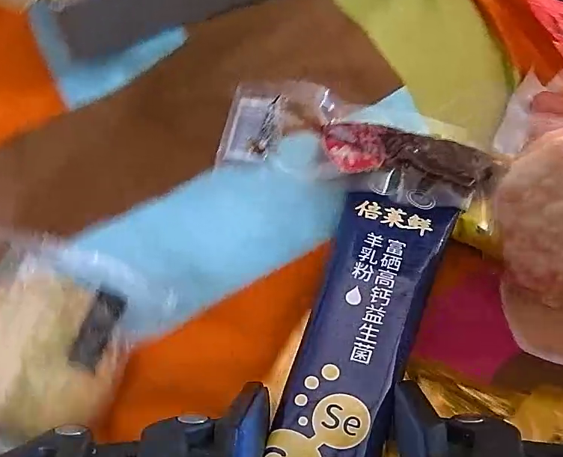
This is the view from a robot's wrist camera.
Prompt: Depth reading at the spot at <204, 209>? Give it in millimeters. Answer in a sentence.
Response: It's roughly 197 millimeters from the lens.

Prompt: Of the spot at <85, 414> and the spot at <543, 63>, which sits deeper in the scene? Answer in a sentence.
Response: The spot at <543, 63> lies farther out.

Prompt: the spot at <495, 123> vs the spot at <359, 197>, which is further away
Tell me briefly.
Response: The spot at <495, 123>, by depth.

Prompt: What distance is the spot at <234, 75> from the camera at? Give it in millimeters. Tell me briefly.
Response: Estimated at 230 millimeters.

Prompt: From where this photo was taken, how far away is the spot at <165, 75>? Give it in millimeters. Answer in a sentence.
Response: It's roughly 237 millimeters from the lens.

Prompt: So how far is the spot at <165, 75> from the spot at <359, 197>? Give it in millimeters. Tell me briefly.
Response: Roughly 111 millimeters.

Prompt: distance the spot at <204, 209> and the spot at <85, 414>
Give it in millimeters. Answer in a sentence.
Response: That's roughly 83 millimeters.

